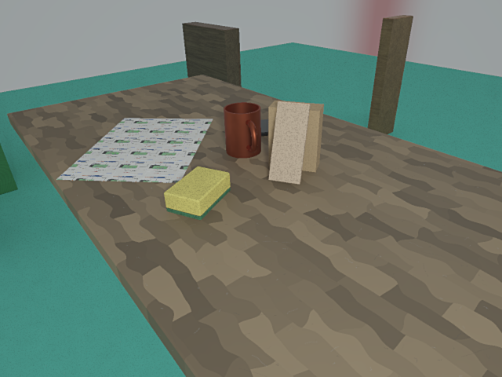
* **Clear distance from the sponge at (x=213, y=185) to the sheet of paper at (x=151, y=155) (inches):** 1.2
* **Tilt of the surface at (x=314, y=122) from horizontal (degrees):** 90
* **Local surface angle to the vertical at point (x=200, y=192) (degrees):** 89
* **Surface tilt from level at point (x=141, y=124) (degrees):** 0
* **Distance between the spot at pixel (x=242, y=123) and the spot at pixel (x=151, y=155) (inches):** 7.3
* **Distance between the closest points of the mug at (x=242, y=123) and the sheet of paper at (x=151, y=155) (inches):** 2.2
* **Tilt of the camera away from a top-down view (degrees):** 60
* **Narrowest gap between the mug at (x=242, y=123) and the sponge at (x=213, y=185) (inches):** 3.5
